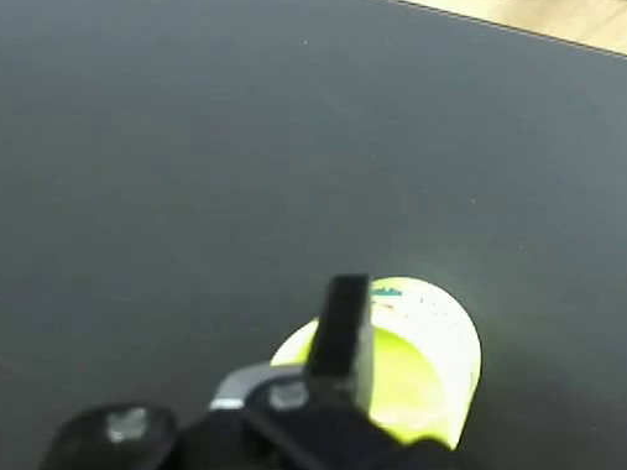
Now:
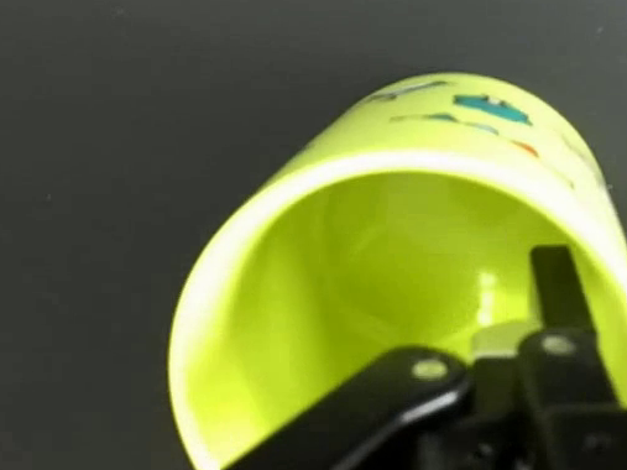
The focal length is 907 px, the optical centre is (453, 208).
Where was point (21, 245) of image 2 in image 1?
[181, 420]
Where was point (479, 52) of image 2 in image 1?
[383, 267]
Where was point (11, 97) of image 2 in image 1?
[166, 344]
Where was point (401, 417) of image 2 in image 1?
on the gripper
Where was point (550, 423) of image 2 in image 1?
on the gripper
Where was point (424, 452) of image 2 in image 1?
on the gripper
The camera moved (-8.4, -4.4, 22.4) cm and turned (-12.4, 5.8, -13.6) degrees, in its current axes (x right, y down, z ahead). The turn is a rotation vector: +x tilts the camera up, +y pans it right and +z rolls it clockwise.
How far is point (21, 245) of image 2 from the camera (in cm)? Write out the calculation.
Match in image 1: (181, 420)
Lens distortion: small
Without the rotation = (181, 420) rotated by (12.4, -5.8, 13.6) degrees = (64, 144)
Shift in y = 144 - 245 = -101 px
Pixels from centre = 144 - 208 = -64 px
Depth = (focal length * move down - pixels from centre * move ahead) / shift = (907 * (-4.4) - (-64) * 22.4) / (-101) = (-3990.8 - (-1433.6)) / (-101) = -2557.2 / (-101) = 25.3 cm
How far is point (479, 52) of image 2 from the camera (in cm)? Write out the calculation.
Match in image 1: (383, 267)
Lens distortion: small
Without the rotation = (383, 267) rotated by (12.4, -5.8, 13.6) degrees = (300, 41)
Shift in x = 300 - 479 = -179 px
Pixels from centre = 300 - 453 = -153 px
Depth = (focal length * move right - pixels from centre * move ahead) / shift = (907 * (-8.4) - (-153) * 22.4) / (-179) = (-7618.8 - (-3427.2)) / (-179) = -4191.6 / (-179) = 23.4 cm
